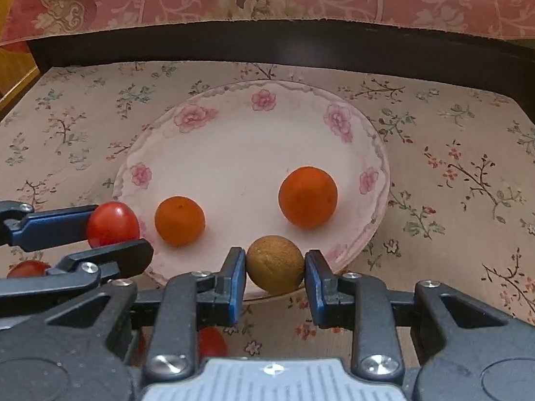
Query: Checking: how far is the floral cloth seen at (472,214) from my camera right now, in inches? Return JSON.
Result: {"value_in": 8.6}
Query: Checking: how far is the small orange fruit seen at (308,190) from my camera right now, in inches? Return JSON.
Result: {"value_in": 8.1}
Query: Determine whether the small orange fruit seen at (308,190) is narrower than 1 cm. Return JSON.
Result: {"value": false}
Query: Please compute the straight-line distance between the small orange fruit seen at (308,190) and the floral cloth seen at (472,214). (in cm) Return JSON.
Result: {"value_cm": 11.9}
